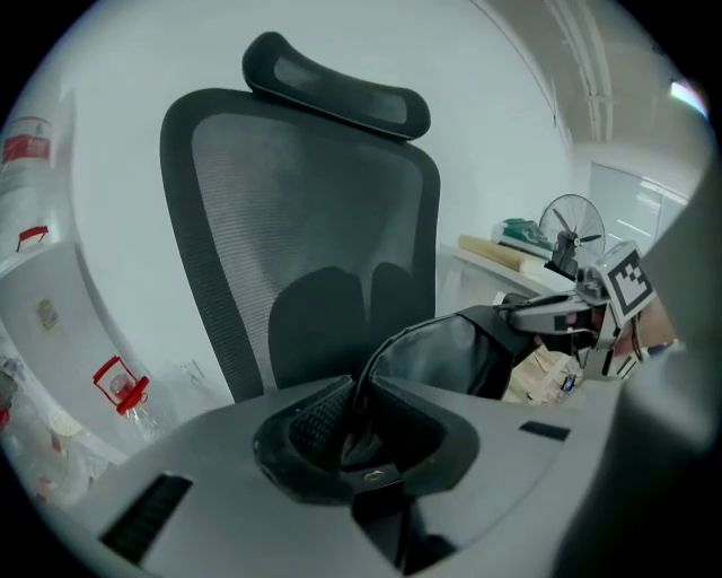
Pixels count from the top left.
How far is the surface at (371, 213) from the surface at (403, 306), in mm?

Around 199 millimetres, point to point.

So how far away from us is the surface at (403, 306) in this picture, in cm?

35.8 centimetres from the camera.

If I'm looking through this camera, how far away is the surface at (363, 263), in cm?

Close to 29.8 centimetres.

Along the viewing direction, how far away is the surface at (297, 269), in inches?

Around 9.3 inches.

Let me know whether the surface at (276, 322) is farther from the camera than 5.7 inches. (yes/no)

yes

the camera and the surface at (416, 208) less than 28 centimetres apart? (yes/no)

no

